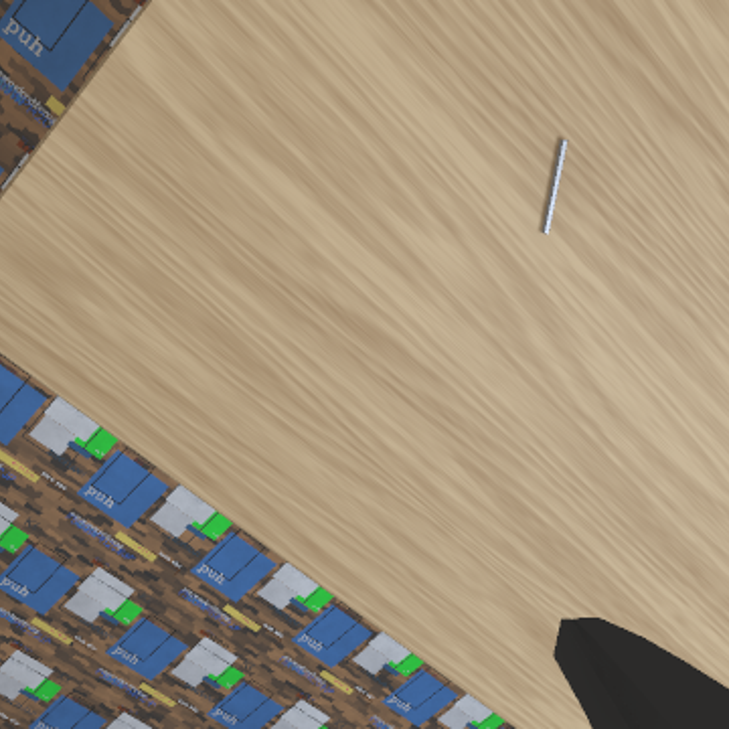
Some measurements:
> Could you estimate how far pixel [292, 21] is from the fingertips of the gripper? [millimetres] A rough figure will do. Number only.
275
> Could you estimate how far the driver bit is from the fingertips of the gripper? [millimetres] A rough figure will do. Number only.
292
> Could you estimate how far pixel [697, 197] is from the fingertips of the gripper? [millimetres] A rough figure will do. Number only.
340
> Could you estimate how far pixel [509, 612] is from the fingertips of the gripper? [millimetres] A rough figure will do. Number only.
374
